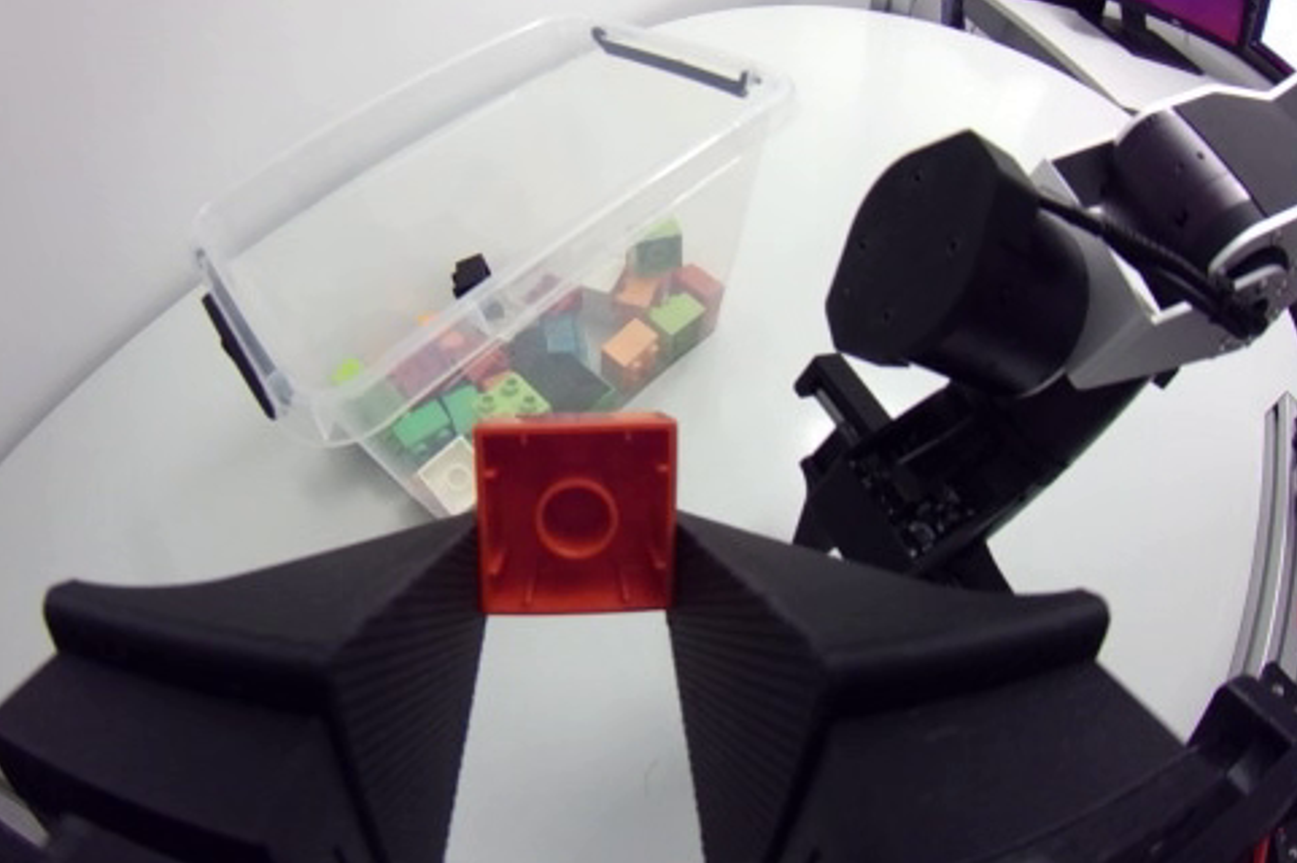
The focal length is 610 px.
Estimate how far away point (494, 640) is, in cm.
29.5
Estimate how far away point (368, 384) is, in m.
0.185
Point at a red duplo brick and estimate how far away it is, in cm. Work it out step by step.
Location: (578, 513)
Edge pixels: (475, 513), (675, 513)
Size in pixels = 675 - 475 = 200 px
Actual size ≈ 3.2 cm
Distance = focal length * actual size / size in pixels = 610 * 3.2 / 200 = 9.8 cm
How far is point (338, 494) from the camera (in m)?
0.361
